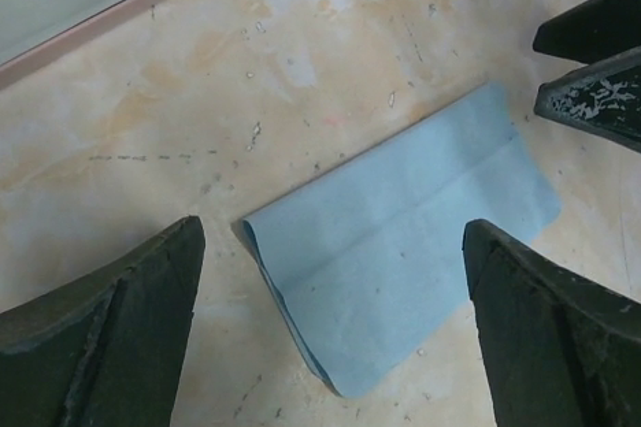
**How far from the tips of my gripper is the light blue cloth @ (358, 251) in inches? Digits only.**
1.7

